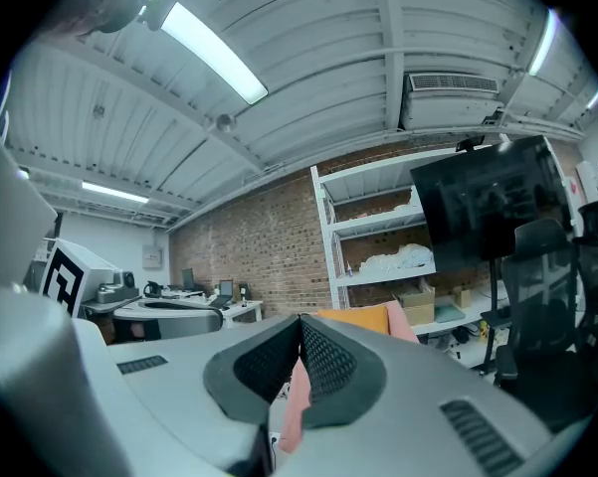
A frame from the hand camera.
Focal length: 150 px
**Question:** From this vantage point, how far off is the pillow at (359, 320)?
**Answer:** 71.2 centimetres

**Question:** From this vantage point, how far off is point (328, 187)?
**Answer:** 133.5 centimetres

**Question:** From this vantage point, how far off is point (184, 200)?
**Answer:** 278.4 centimetres

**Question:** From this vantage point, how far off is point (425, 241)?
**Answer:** 133.8 centimetres

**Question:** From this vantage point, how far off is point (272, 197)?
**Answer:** 218.6 centimetres

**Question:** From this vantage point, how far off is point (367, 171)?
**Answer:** 109.6 centimetres

